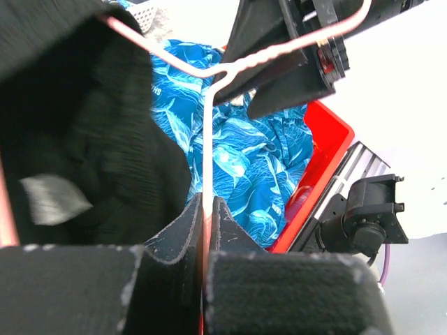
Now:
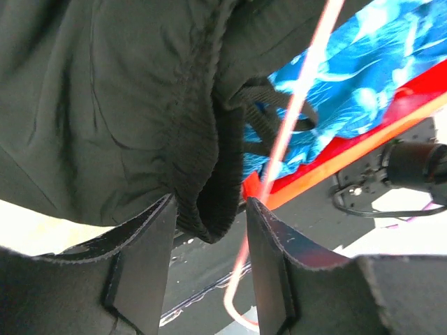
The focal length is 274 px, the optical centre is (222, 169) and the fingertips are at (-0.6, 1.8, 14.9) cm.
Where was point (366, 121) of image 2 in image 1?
[271, 229]
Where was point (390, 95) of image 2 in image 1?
[279, 204]
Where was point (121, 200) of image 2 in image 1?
out of view
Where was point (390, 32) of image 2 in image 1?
[253, 170]
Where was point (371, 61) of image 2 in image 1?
[251, 192]
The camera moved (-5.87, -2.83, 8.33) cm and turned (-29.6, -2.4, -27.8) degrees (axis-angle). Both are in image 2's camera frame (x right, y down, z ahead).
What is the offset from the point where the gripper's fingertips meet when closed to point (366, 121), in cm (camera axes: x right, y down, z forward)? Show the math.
Match in image 1: (271, 229)
Lens distortion: small
With the camera's turn undone = (271, 229) rotated by (29.6, 2.4, 27.8) degrees = (283, 109)
Shift in x = 283 - 366 = -83 px
Pixels from centre = 283 - 222 = 61 px
Depth = (focal length × move right - pixels from centre × move ahead) / shift = (274 × (-5.87) - 61 × 8.33) / (-83) = (-1608.38 - 508.13) / (-83) = -2116.51 / (-83) = 25.5 cm
Right of the camera = (x - centre x) × depth / focal length = (366 - 222) × 25.5 / 274 = 13.4 cm
Down from the camera = (y - centre y) × depth / focal length = (121 - 169) × 25.5 / 274 = -4.5 cm
Offset = (right, down, depth) - fingertips = (13.4, -4.5, 25.5) - (-0.6, 1.8, 14.9) = (14.0, -6.3, 10.6) cm
Is that point where the fingertips would close? no
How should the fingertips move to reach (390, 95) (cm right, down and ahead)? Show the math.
Match in image 1: (279, 204)
Lens distortion: small
With the camera's turn undone = (279, 204) rotated by (29.6, 2.4, 27.8) degrees = (305, 90)
Shift in x = 305 - 390 = -85 px
Pixels from centre = 305 - 222 = 83 px
Depth = (focal length × move right - pixels from centre × move ahead) / shift = (274 × (-5.87) - 83 × 8.33) / (-85) = (-1608.38 - 691.39) / (-85) = -2299.77 / (-85) = 27.1 cm
Right of the camera ≈ 16.8 cm
Down from the camera ≈ -7.4 cm
Offset = (right, down, depth) - fingertips = (16.8, -7.4, 27.1) - (-0.6, 1.8, 14.9) = (17.4, -9.2, 12.2) cm
Is that point where the fingertips would close? no
